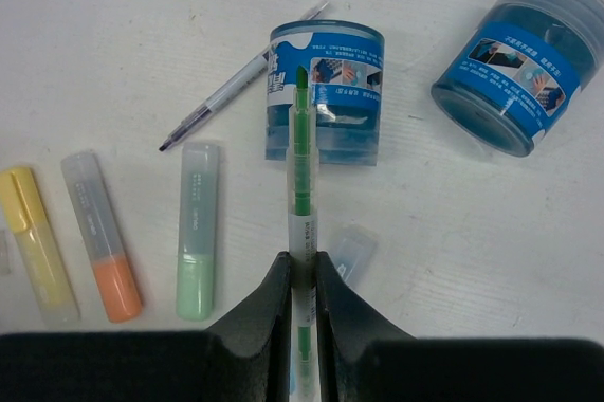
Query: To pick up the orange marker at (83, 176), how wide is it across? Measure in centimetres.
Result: Something like 2.2 cm.
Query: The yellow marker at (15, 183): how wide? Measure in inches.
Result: I'd put it at 1.0 in.
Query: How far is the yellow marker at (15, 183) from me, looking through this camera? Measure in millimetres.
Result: Around 281 mm.
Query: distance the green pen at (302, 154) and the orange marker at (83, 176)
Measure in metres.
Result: Best guess: 0.215 m.
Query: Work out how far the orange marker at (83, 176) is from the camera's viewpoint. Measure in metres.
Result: Looks like 0.278 m.
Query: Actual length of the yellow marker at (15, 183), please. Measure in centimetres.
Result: About 11.5 cm.
